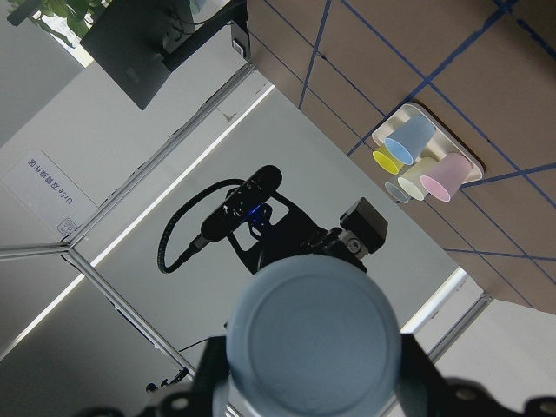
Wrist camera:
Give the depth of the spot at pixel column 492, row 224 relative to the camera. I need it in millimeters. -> I'd say 978mm.
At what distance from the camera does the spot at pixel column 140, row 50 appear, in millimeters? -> That's 1104mm.
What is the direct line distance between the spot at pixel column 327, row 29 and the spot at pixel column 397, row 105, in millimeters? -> About 219mm, straight-line.
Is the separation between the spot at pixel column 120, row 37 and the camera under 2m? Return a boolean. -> true
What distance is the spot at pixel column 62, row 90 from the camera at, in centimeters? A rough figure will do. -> Looks like 262cm.
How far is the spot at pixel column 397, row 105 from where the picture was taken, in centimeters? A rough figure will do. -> 88cm, roughly.
